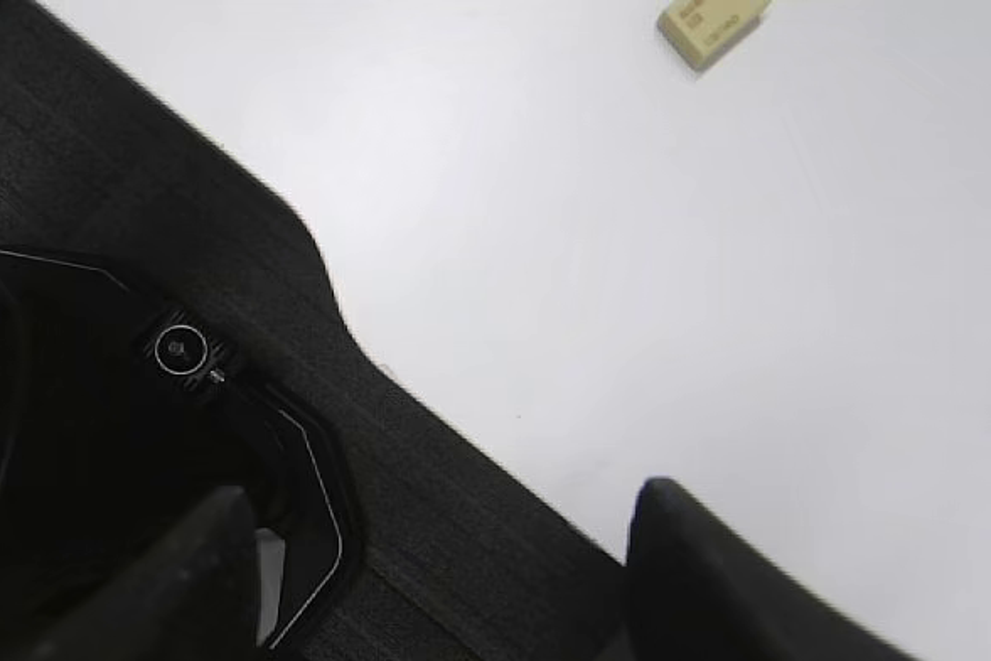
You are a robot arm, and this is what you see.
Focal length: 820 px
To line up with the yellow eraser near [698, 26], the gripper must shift right.
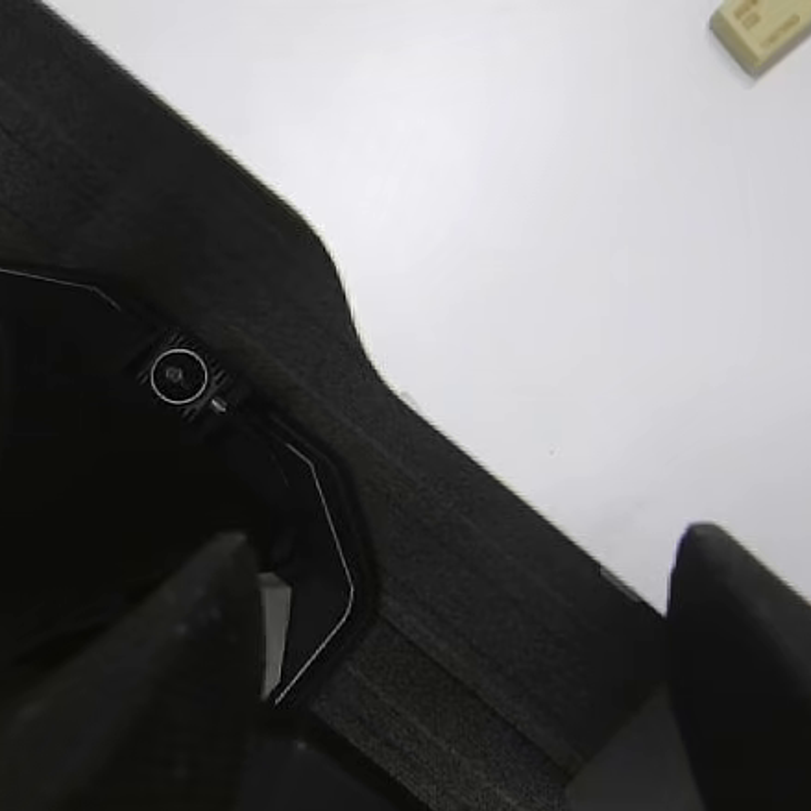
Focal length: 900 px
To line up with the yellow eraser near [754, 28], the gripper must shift right.
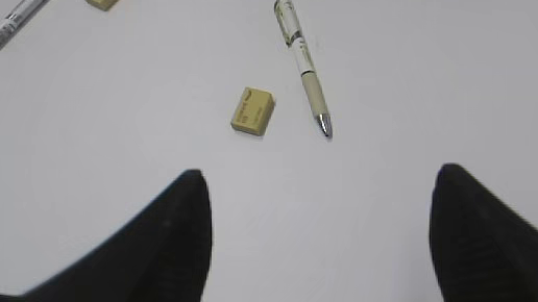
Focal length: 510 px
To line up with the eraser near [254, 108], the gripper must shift left.
